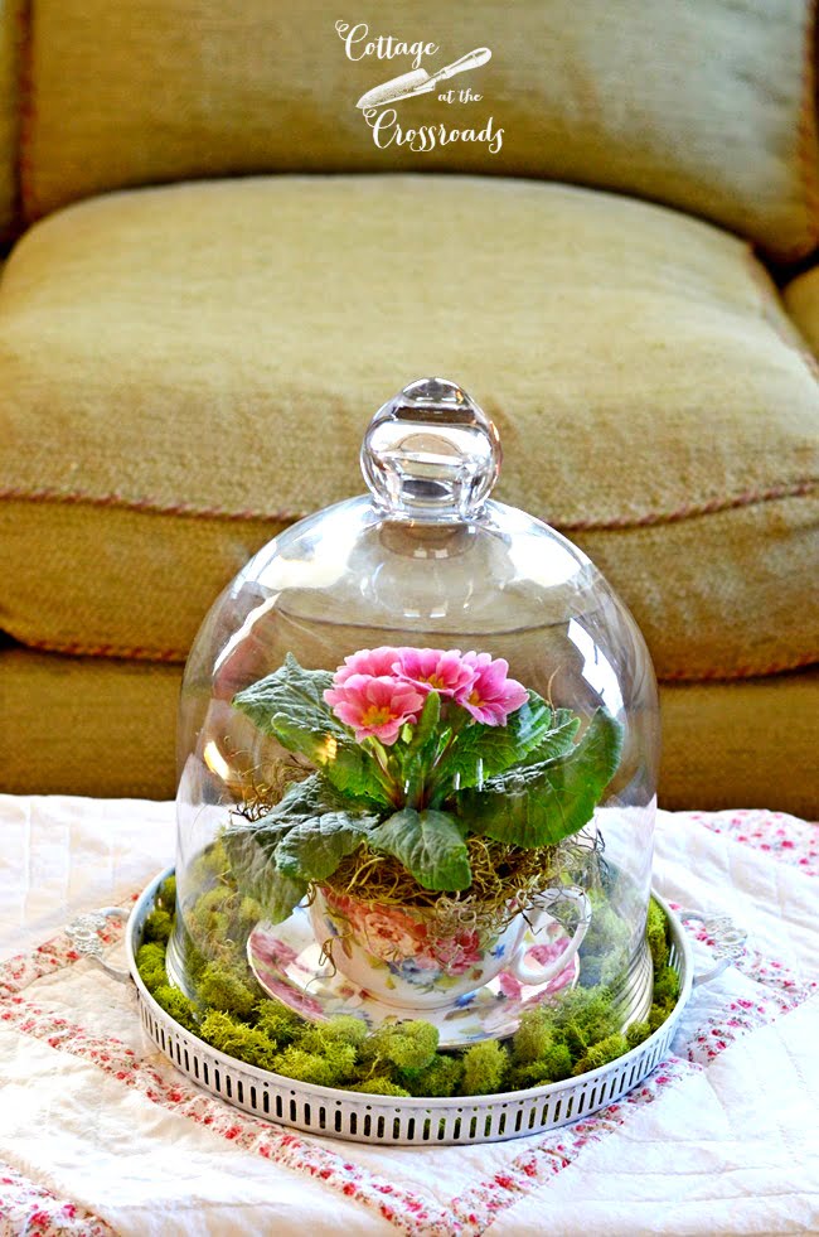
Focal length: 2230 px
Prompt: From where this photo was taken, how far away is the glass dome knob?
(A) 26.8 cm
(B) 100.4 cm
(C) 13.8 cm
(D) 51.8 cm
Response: B

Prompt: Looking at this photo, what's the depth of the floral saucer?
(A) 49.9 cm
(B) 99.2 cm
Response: B

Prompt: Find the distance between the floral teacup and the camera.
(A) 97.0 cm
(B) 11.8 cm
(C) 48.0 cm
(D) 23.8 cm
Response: A

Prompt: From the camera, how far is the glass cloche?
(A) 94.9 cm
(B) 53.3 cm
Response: A

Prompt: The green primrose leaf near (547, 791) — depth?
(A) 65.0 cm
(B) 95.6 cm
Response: B

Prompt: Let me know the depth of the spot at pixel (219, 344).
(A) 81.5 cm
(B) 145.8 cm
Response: B

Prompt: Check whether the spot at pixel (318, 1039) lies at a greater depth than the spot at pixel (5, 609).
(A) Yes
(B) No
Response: B

